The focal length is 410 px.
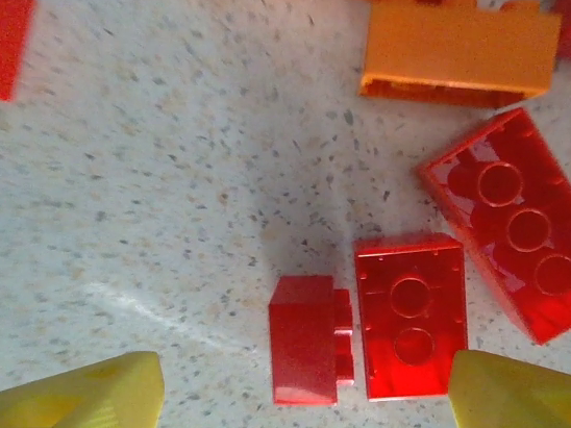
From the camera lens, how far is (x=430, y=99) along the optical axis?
13.2cm

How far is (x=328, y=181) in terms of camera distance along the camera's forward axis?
0.142 m

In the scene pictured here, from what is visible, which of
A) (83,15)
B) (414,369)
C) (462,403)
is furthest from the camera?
(83,15)

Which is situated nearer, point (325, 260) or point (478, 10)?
point (478, 10)

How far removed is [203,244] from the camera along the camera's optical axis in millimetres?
150

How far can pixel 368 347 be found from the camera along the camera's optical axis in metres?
0.125

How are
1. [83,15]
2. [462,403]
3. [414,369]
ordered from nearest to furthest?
[462,403], [414,369], [83,15]

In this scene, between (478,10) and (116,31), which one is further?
(116,31)

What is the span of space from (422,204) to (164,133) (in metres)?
0.094

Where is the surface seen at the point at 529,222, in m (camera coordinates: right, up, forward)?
(0.071, -0.002, 0.115)

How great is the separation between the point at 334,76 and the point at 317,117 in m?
0.015

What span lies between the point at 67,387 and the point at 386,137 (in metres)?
0.113

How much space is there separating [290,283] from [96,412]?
0.079 meters

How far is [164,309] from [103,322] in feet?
0.082

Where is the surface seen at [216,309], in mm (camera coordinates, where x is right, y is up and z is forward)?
(-26, -36, 152)

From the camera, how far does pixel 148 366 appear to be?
0.086 m

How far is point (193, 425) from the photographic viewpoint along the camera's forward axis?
0.159 metres

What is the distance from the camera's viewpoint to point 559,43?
11.7cm

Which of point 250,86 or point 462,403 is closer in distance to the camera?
point 462,403

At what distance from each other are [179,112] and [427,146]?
8.7cm

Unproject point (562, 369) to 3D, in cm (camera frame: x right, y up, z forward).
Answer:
(9.9, -5.6, 14.1)

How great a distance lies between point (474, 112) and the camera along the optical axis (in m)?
0.134

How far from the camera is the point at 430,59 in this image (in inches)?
4.10
